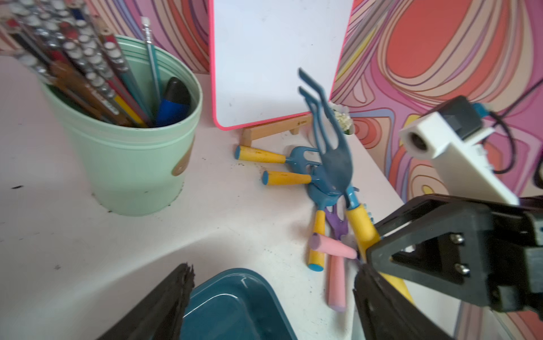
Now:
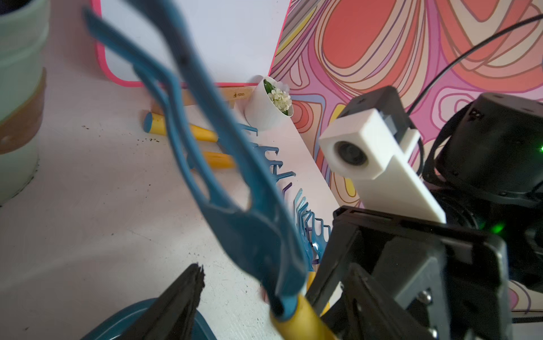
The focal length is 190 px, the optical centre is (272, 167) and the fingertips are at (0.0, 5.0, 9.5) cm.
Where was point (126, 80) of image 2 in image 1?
[225, 127]
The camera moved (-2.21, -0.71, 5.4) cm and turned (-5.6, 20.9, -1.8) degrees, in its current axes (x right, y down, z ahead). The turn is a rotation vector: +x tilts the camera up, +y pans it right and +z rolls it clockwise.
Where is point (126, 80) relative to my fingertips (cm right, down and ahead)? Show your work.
Match in image 1: (225, 127)
Lens distortion: small, but non-square pixels can throw off triangulation
Depth by eye ≈ 19.6 cm
Right of the camera ≈ -15.1 cm
Down from the camera ≈ -8.4 cm
From the fingertips = (right, down, depth) − fingertips = (-15.1, -8.4, 19.6) − (0.0, 5.0, 9.5) = (-15.1, -13.4, 10.1) cm
Would the fingertips close on that exact spot? no
